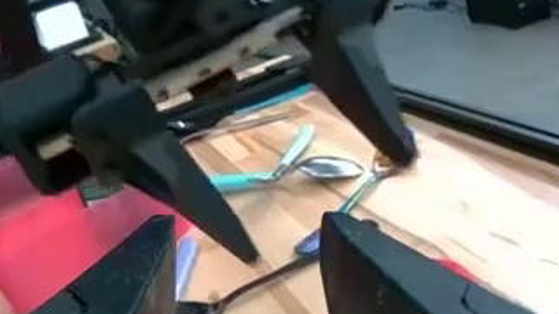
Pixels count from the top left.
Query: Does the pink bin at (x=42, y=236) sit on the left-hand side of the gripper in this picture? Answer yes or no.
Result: yes
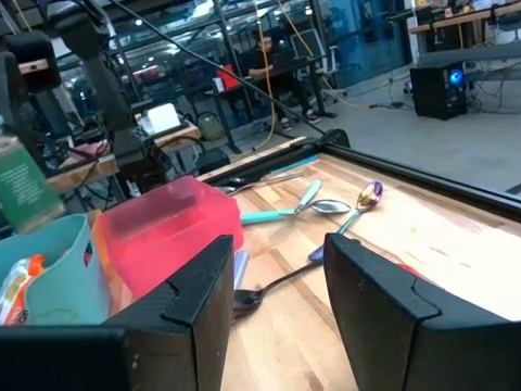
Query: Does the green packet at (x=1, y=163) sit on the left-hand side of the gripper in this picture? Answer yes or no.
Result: yes
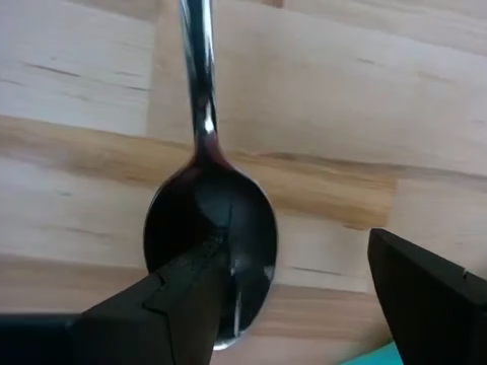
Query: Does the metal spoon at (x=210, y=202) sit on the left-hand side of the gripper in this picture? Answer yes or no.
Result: yes
